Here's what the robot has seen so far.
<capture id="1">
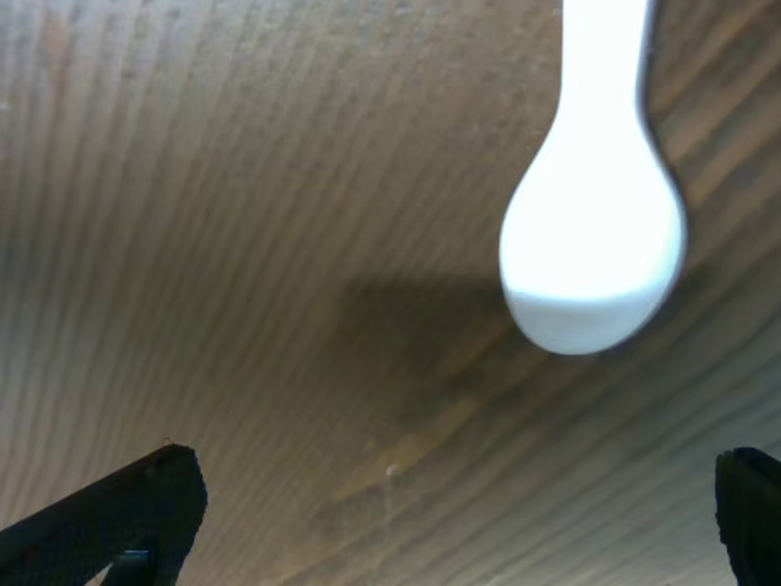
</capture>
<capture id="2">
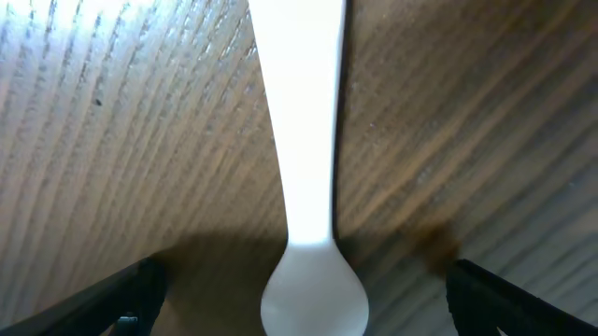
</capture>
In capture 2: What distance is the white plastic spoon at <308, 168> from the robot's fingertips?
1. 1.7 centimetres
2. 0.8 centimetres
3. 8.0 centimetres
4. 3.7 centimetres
4.
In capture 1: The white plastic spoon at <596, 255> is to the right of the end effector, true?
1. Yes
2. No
1.
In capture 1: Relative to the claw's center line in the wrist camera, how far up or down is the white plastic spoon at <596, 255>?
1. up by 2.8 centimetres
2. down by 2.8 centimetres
1.
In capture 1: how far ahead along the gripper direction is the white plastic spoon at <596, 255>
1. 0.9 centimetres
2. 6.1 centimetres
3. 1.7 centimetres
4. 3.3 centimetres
4.
